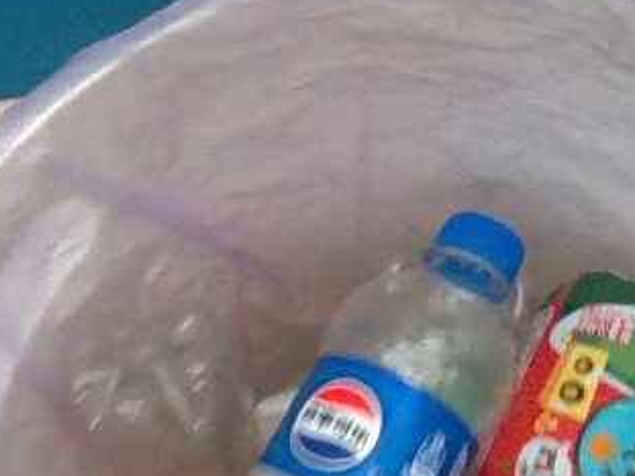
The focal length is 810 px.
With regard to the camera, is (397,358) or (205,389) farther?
(205,389)

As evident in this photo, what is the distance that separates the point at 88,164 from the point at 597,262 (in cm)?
18.8

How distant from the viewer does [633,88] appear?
238mm

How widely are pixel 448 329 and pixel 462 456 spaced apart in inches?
1.52

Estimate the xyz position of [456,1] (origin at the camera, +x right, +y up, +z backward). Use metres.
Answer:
(0.040, 0.069, -0.237)

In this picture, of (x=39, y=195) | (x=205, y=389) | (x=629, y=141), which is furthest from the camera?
(x=205, y=389)

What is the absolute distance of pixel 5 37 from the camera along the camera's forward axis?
404 millimetres

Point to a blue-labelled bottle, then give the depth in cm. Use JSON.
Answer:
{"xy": [382, 442], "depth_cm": 23.0}

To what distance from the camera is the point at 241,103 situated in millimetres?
261

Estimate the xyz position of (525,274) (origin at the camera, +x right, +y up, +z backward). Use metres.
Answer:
(0.083, -0.015, -0.332)

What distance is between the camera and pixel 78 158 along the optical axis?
0.233 m

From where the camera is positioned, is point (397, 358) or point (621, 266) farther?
point (621, 266)

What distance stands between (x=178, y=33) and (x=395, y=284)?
108mm

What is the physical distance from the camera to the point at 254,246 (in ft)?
1.003

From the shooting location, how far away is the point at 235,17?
9.21 inches

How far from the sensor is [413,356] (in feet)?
0.811

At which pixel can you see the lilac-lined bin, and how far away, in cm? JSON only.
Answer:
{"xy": [107, 135], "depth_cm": 23.6}

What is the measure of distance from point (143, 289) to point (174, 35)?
9.4 cm

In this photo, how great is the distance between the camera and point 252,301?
329mm
